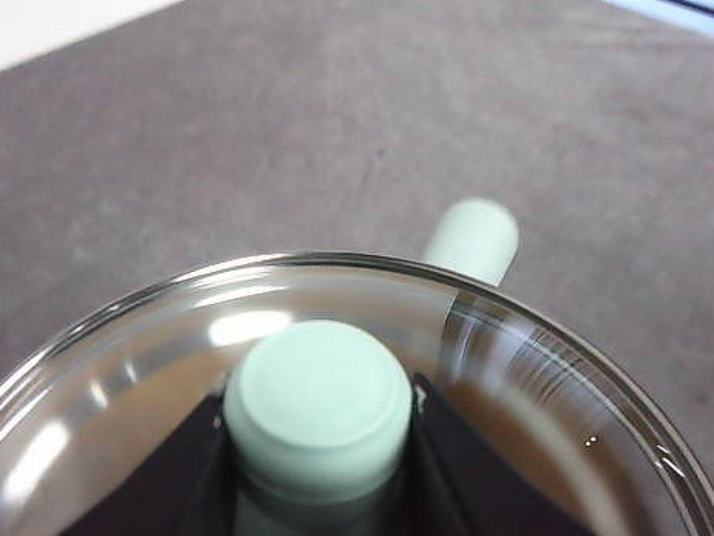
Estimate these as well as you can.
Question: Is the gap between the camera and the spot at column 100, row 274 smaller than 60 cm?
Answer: yes

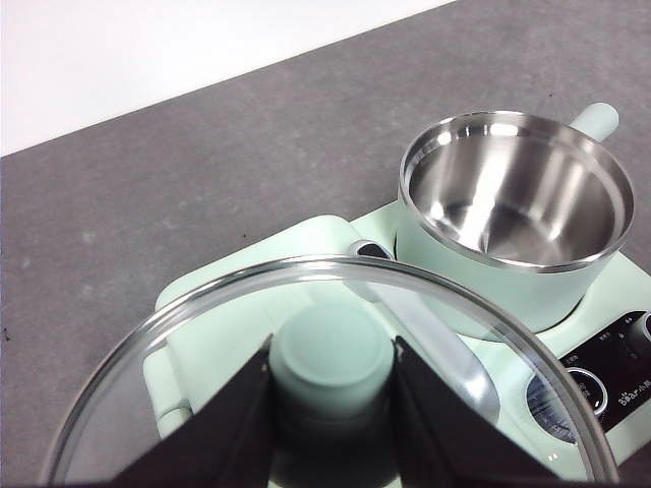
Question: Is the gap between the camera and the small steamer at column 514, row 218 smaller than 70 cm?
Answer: yes

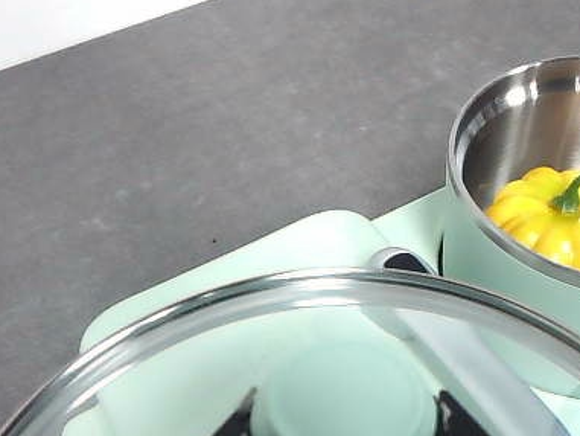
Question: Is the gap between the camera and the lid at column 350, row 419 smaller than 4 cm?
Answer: no

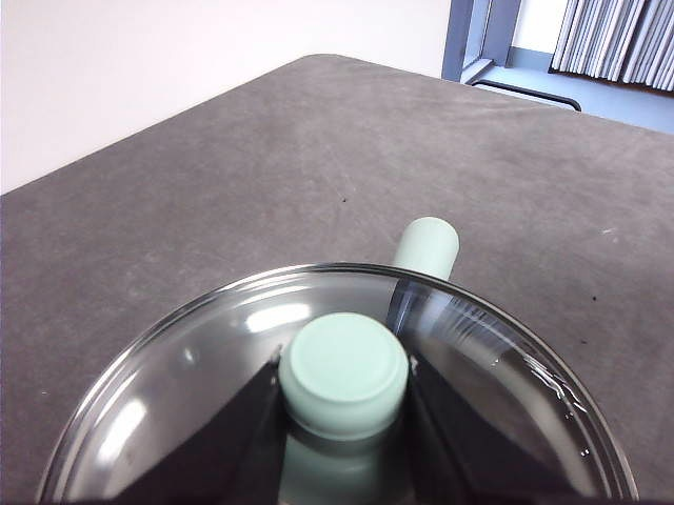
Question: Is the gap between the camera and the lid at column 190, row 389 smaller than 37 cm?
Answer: yes

